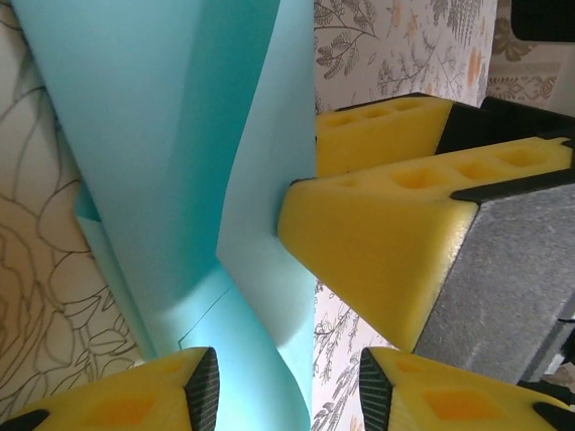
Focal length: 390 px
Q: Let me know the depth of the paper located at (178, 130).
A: 0.087 m
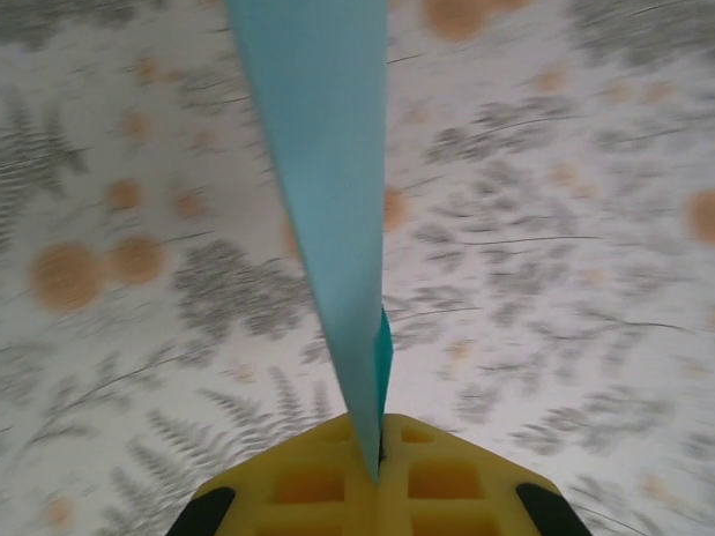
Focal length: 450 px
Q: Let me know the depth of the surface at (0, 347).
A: 0.256 m
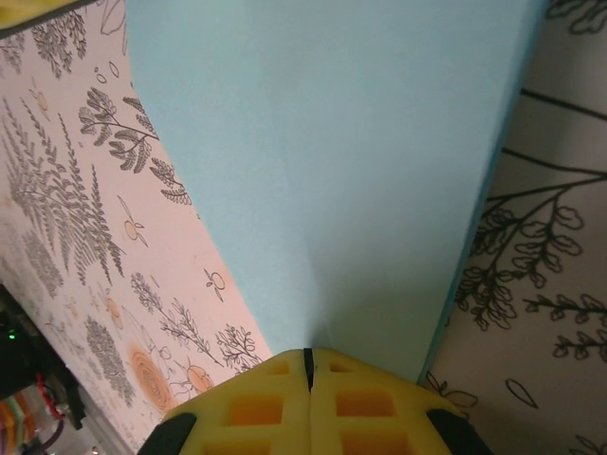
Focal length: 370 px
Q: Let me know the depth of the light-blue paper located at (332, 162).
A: 0.070 m
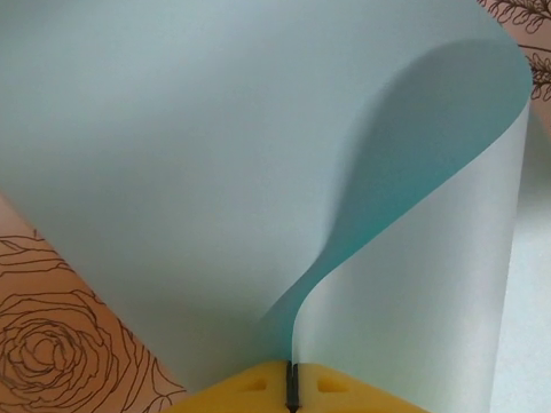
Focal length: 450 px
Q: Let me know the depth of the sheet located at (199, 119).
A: 0.085 m
